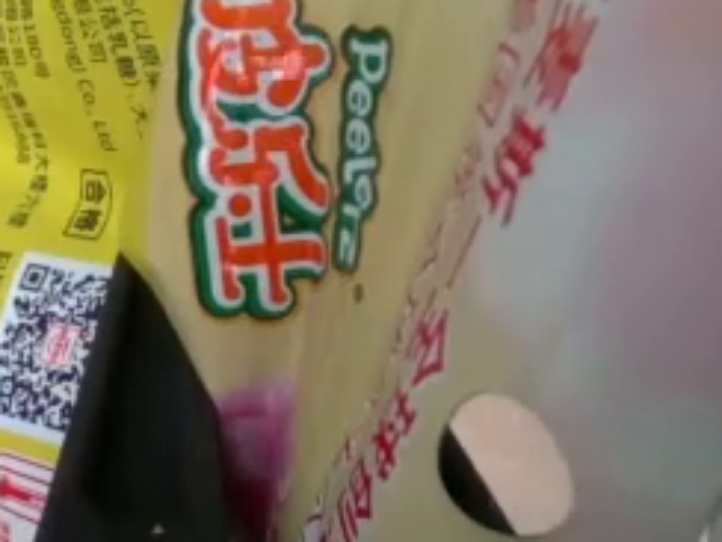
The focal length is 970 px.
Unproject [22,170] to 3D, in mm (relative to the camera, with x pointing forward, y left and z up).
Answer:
(110, 40, 12)

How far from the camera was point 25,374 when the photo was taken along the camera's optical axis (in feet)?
0.333

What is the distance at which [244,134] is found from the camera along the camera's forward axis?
86 mm

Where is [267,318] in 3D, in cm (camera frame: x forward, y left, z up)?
(8.7, 0.9, -0.4)

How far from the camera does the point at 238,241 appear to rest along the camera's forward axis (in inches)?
3.44

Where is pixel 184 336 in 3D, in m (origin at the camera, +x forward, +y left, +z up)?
(0.089, 0.016, -0.006)

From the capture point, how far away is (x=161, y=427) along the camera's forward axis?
0.082 meters

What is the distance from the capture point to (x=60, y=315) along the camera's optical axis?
0.102m

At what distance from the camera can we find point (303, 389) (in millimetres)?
85

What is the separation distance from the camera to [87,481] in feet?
0.249

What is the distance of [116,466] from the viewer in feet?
0.257

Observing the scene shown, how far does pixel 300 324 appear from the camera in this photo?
0.087 meters
